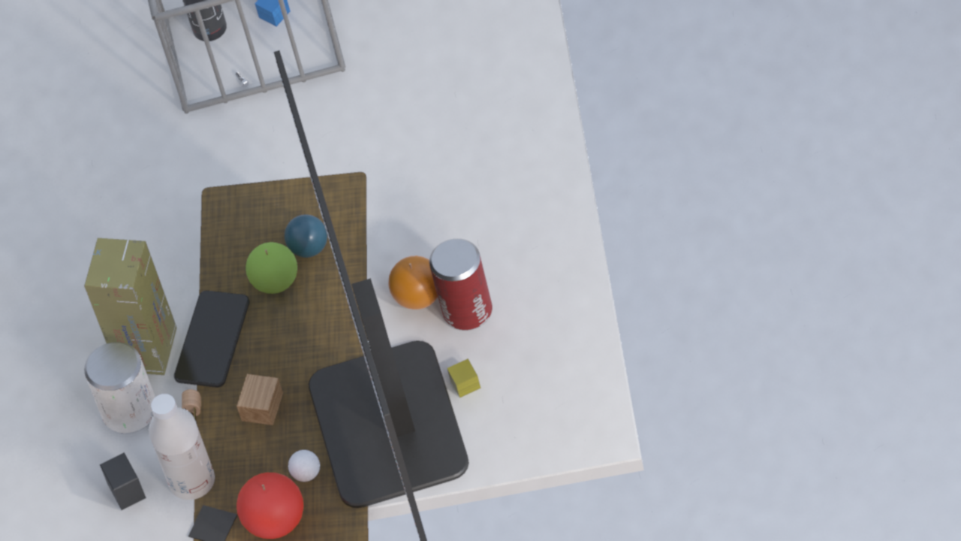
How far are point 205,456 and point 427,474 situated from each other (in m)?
0.282

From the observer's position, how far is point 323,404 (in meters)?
5.234

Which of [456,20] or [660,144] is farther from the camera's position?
[660,144]

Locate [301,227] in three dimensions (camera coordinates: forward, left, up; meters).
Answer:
(5.343, 0.235, 0.057)

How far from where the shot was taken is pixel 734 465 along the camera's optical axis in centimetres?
613.5

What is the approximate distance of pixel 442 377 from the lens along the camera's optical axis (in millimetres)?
5234

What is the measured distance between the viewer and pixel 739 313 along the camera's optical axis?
6.291m

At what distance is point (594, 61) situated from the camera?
6612 mm

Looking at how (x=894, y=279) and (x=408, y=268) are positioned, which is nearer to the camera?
(x=408, y=268)

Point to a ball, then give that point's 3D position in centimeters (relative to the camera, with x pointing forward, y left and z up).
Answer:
(304, 465), at (515.3, 22.3, -24.7)

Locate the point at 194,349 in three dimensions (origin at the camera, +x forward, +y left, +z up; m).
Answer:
(5.315, 0.374, -0.102)

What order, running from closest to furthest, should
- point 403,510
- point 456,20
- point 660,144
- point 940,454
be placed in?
point 403,510, point 456,20, point 940,454, point 660,144

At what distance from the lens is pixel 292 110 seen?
4964 millimetres

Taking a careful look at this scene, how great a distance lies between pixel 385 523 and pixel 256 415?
38.12 inches

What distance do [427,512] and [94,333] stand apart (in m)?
0.952

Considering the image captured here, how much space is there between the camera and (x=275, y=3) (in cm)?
560.0

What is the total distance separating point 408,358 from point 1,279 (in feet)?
1.916

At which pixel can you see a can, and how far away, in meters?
(461, 284), 5.192 meters

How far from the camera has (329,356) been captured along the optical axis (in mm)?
5288
